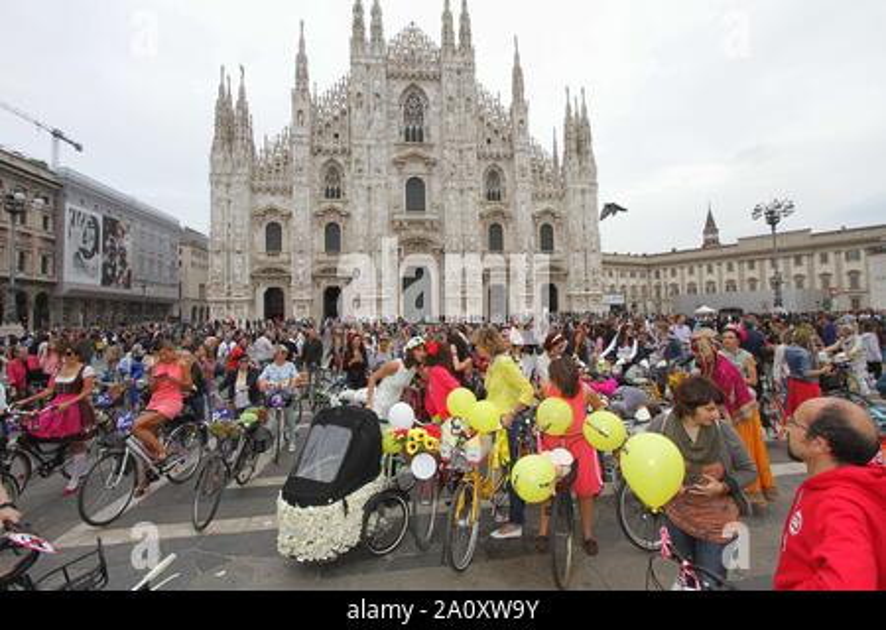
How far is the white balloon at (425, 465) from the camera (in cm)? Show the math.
Edges: (424, 452), (424, 481)
Actual size ≈ 23.1 cm
Size in the image = 481 - 452 = 29 px
Focal length ≈ 480 px
Depth = focal length × actual size / size in the image = 480 × 23.1 / 29 = 382.3 cm
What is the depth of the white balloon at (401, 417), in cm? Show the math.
Edges: (401, 401), (401, 429)
Actual size ≈ 25.2 cm
Size in the image = 429 - 401 = 28 px
Depth = focal length × actual size / size in the image = 480 × 25.2 / 28 = 432.0 cm
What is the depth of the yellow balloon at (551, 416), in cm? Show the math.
Edges: (554, 397), (554, 435)
Actual size ≈ 29.7 cm
Size in the image = 435 - 397 = 38 px
Depth = focal length × actual size / size in the image = 480 × 29.7 / 38 = 375.2 cm
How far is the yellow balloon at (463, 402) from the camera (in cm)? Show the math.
Edges: (461, 386), (461, 418)
Actual size ≈ 27.9 cm
Size in the image = 418 - 386 = 32 px
Depth = focal length × actual size / size in the image = 480 × 27.9 / 32 = 418.5 cm
